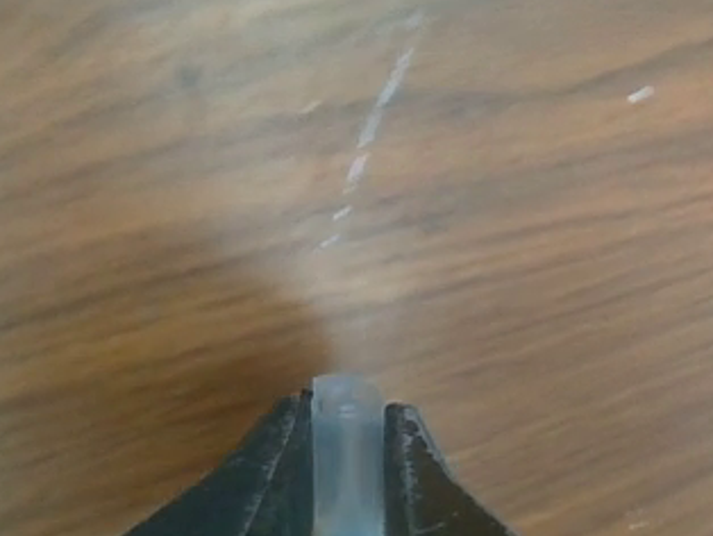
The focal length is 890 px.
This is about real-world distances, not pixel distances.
**How far is the spot at pixel (673, 430) to the spot at pixel (157, 107)?**
I'd say 13.7 centimetres.

**what depth is the spot at pixel (446, 162) at**
Looks like 16.8 centimetres.

**Give me the direct distance from the spot at pixel (10, 348) to the spot at pixel (471, 430).**
I get 9.1 centimetres.

**At what distance from the camera does the spot at pixel (471, 430) appear?**
Roughly 18.4 centimetres.

**For this image, determine the depth of the spot at pixel (537, 346).**
Roughly 18.5 centimetres from the viewpoint.

**Give the depth of the spot at pixel (10, 348) relative to the camera.**
Looks like 15.0 centimetres.

**I'd like to know the distance between the spot at pixel (443, 269) and the spot at pixel (537, 346).**
Roughly 2.9 centimetres.

**Which is the more distant of the spot at pixel (673, 430) and the spot at pixel (443, 269)?**
I think the spot at pixel (673, 430).

